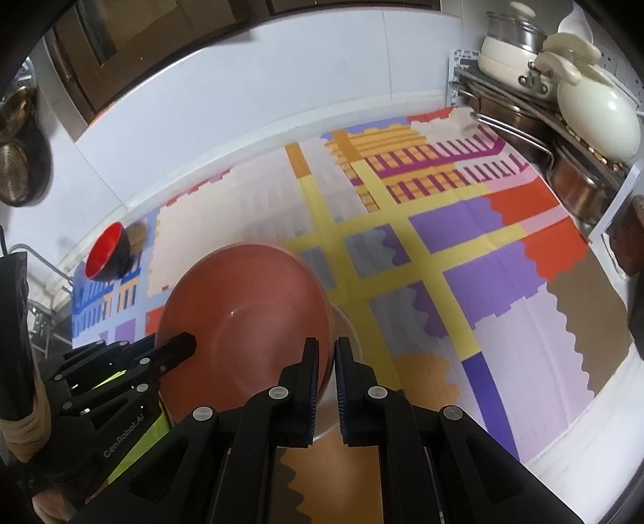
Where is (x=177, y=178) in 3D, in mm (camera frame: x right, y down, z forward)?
(-276, -184, 375)

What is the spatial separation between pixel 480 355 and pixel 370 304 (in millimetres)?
124

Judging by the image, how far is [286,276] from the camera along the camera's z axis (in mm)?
158

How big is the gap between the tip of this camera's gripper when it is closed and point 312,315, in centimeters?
3.1

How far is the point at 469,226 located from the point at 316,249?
191mm

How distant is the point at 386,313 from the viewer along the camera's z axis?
9.27 inches

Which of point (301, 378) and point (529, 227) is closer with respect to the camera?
point (301, 378)

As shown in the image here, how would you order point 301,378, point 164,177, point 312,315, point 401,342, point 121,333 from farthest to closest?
1. point 164,177
2. point 121,333
3. point 401,342
4. point 312,315
5. point 301,378

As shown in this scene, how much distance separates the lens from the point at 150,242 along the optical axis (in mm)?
363

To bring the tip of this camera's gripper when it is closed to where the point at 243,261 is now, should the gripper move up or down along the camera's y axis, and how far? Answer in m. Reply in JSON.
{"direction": "up", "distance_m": 0.048}

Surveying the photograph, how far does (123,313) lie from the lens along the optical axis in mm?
301

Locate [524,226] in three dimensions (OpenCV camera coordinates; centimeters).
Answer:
(26.6, -6.9, 24.9)

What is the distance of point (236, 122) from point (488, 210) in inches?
16.35

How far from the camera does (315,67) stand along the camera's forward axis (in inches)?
11.63

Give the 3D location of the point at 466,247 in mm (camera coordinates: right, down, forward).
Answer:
(162, -35, 252)

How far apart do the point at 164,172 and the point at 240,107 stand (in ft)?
0.607

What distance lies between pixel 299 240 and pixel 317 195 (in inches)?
3.08

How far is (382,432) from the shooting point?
0.066 metres

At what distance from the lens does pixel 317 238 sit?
29.5cm

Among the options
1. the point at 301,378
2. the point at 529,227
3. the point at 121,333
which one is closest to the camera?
the point at 301,378

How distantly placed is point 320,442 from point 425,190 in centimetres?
32.1

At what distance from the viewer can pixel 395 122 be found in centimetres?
38.8

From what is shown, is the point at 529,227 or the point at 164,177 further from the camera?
the point at 164,177

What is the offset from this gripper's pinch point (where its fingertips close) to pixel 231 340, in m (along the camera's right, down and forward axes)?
(-0.070, 0.009, 0.039)

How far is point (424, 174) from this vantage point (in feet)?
1.045

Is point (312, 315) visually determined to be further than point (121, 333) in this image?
No

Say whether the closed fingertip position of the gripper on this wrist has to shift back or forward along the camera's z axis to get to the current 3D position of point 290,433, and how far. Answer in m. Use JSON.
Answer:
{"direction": "back", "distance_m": 0.063}
